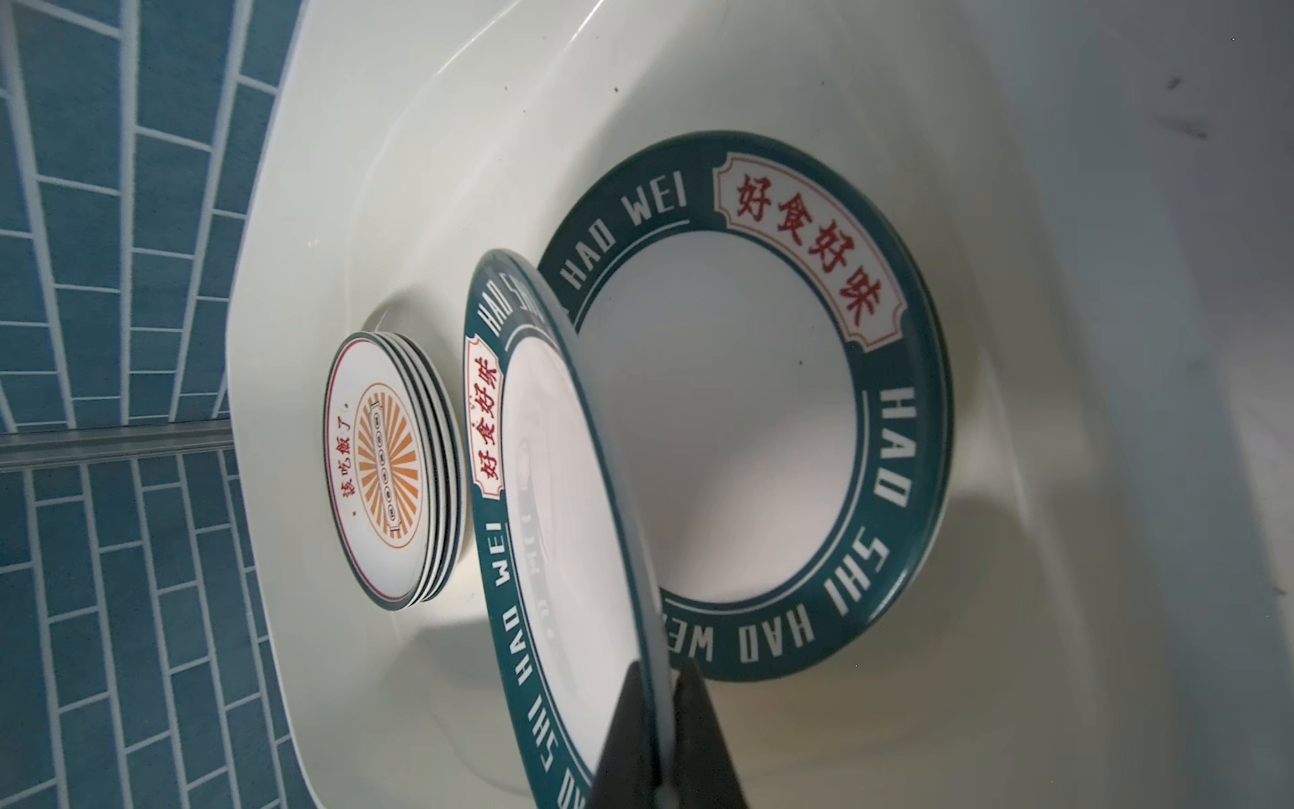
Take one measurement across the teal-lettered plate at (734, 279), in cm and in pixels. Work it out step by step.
True span ≈ 15.6 cm
Edges: (684, 136), (855, 637)
Span in the image = √((855 - 684)² + (637 - 136)²) = 529 px
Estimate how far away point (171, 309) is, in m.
0.433
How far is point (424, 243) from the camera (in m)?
0.296
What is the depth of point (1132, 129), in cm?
10.8
